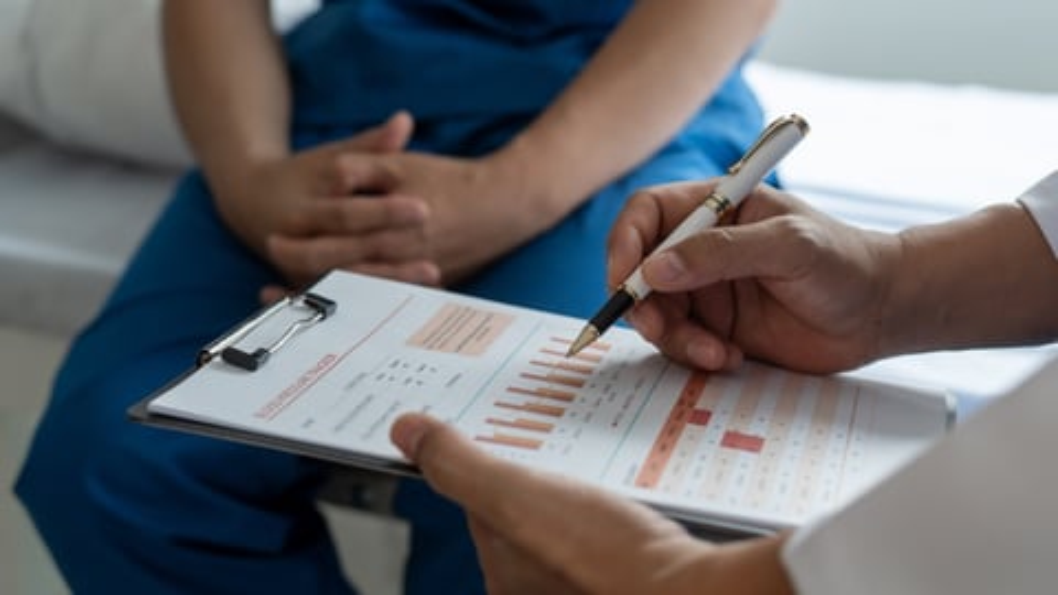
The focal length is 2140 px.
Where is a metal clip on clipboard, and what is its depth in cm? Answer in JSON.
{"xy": [256, 320], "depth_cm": 84.0}
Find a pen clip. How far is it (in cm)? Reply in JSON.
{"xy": [768, 137], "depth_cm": 87.9}
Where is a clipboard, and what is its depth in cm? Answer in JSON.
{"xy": [545, 404], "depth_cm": 80.7}
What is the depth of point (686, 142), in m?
1.116
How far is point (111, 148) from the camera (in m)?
1.315
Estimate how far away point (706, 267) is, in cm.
84.2
